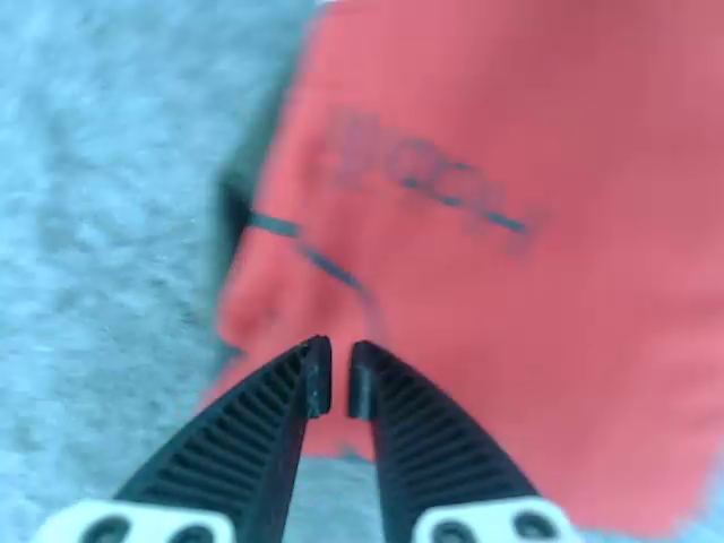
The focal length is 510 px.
Input: Please compute the straight-line distance between the point at (637, 167) and the point at (528, 387).
[A] 0.01 metres
[B] 0.03 metres
[C] 0.02 metres
[D] 0.07 metres
Output: [D]
Input: The point at (637, 167) is how far from the camera?
[A] 0.15 metres
[B] 0.08 metres
[C] 0.28 metres
Output: [A]
Input: Quick one: depth of the point at (621, 104)?
[A] 0.14 metres
[B] 0.09 metres
[C] 0.05 metres
Output: [A]
Input: Distance between the point at (410, 490) and the point at (182, 27) please
[A] 0.23 metres
[B] 0.09 metres
[C] 0.14 metres
Output: [C]
